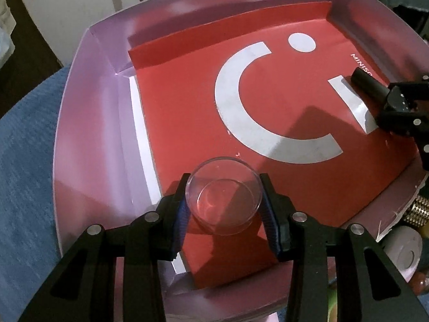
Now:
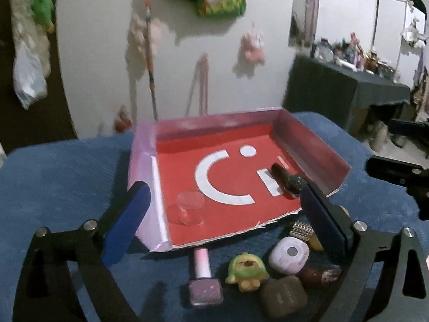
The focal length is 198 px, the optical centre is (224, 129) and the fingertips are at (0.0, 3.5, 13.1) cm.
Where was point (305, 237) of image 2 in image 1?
[421, 221]
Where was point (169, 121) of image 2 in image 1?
[149, 6]
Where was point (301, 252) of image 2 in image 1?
[417, 255]
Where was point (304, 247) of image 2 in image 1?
[419, 244]
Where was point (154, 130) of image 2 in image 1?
[126, 26]
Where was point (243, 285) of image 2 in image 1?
out of view
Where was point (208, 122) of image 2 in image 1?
out of view
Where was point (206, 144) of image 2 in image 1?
[226, 35]
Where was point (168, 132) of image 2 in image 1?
[149, 24]
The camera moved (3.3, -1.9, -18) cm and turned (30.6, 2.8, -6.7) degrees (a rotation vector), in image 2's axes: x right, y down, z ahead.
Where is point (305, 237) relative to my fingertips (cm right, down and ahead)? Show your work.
In image 1: (421, 221)
Lens distortion: too large to triangulate
Depth ≈ 21.6 cm
Right of the camera ≈ 10.7 cm
Down from the camera ≈ 14.2 cm
Offset = (right, down, depth) - fingertips = (10.7, 14.2, 21.6) - (0.0, 3.5, 13.1) = (10.7, 10.7, 8.5) cm
Between the fingers? no
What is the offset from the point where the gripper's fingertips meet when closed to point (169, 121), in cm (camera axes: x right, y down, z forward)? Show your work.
In image 1: (149, 6)
Lens distortion: too large to triangulate
Depth ≈ 36.2 cm
Right of the camera ≈ -10.3 cm
Down from the camera ≈ -1.4 cm
Offset = (right, down, depth) - fingertips = (-10.3, -1.4, 36.2) - (0.0, 3.5, 13.1) = (-10.3, -4.9, 23.1) cm
Between the fingers? no
